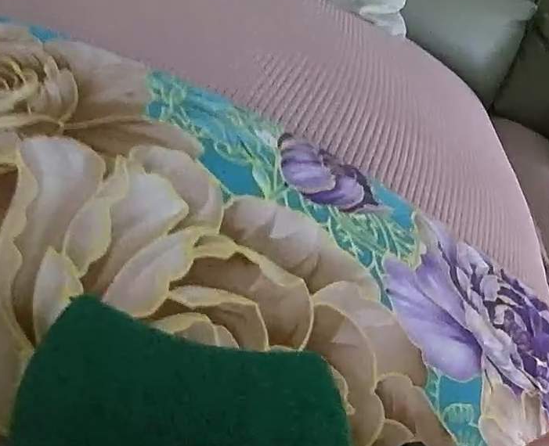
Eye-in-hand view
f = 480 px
Which is nearest the camera out of point (x=278, y=389) and point (x=132, y=165)?
=> point (x=278, y=389)
Less than 30 centimeters between the lens and point (x=469, y=123)? Reply YES or NO.
=> NO
Point (x=264, y=311) vs point (x=393, y=2): is the first one nearer the camera? Reply YES or NO.
=> YES
